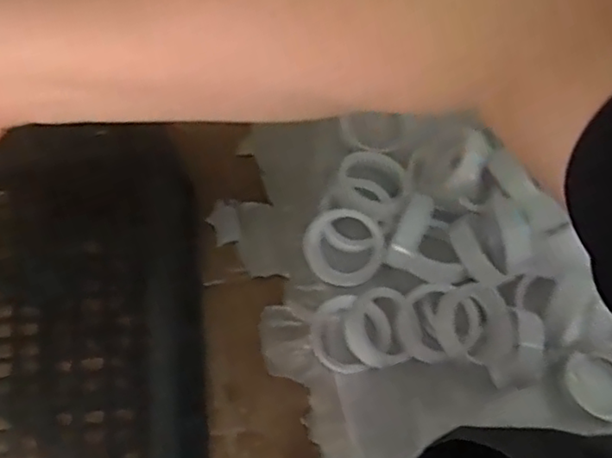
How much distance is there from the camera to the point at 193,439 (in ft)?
1.347

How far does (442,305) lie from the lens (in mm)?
432

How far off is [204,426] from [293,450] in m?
0.064

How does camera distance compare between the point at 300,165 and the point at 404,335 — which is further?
the point at 300,165

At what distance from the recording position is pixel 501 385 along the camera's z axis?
41.5cm

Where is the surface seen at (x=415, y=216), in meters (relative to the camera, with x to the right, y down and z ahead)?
(0.071, -0.006, 0.422)

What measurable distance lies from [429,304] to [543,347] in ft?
0.262

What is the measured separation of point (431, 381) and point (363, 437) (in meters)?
0.060

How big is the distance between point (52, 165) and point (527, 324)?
34.7 centimetres

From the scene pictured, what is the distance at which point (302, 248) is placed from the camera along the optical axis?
44.7 cm

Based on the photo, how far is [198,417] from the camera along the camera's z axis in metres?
0.416

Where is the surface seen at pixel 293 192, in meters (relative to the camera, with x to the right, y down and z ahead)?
(-0.010, -0.025, 0.481)

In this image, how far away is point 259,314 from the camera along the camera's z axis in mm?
445

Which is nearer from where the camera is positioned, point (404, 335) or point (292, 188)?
point (404, 335)

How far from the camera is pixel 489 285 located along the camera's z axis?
427 mm

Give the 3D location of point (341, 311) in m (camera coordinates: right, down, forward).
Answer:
(0.025, 0.060, 0.440)

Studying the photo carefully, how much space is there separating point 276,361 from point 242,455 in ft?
0.226

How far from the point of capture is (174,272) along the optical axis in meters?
0.451

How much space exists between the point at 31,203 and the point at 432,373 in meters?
0.311

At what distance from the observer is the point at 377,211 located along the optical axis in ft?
1.494
